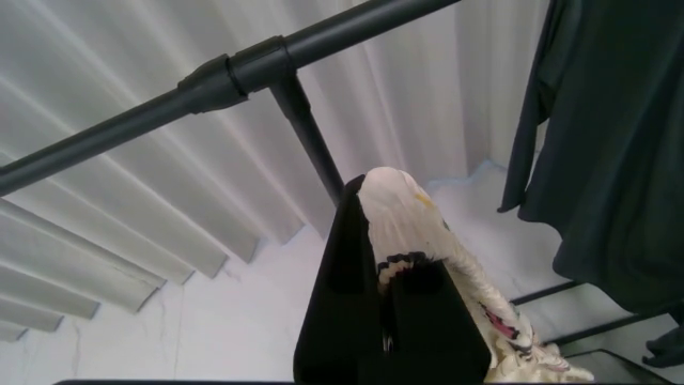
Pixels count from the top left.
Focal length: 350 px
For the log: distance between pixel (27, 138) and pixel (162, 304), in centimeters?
91.5 cm
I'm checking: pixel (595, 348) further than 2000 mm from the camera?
Nope
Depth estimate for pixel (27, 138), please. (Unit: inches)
35.5 in
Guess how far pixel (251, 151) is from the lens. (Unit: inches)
44.2 in
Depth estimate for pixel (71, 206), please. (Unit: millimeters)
1119 mm
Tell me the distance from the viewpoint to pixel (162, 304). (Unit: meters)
1.552 m
